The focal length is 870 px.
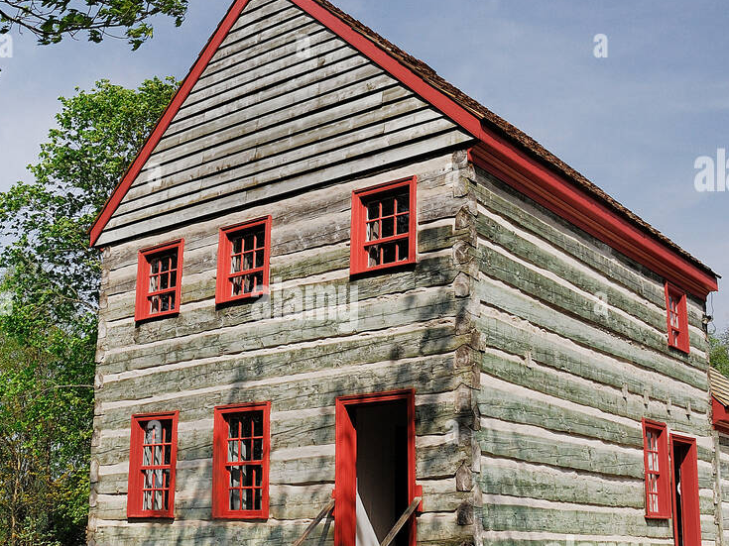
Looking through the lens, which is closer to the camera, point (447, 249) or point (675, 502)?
point (447, 249)

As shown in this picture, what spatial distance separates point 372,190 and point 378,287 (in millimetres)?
1462

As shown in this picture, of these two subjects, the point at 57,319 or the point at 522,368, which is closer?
the point at 522,368

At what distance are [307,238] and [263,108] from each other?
2668mm

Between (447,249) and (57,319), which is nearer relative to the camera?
(447,249)

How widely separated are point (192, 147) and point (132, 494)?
608cm

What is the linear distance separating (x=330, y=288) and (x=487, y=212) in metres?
2.42

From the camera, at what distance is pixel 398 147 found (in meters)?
12.3

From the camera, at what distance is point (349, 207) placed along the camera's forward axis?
12.6 meters

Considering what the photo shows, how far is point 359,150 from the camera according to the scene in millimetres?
12717

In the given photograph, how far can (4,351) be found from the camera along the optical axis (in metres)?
27.4

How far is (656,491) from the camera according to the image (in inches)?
607

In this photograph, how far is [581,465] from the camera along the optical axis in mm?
12972

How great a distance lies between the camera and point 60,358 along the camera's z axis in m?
25.0

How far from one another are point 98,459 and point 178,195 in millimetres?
4864

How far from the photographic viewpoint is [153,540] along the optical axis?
13565 mm

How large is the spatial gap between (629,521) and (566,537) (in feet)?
8.10

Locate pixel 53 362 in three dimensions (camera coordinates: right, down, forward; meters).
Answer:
(-9.91, 2.82, 26.94)

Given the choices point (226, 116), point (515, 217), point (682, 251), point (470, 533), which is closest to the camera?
point (470, 533)

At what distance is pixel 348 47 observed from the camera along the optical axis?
13.3 m

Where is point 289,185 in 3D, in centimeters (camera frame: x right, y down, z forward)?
(-117, -133, 1344)

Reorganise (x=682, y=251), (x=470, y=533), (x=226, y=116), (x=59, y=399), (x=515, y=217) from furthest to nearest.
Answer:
(x=59, y=399) > (x=682, y=251) > (x=226, y=116) > (x=515, y=217) > (x=470, y=533)

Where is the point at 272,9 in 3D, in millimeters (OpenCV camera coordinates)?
(-1543, -4338, 14735)
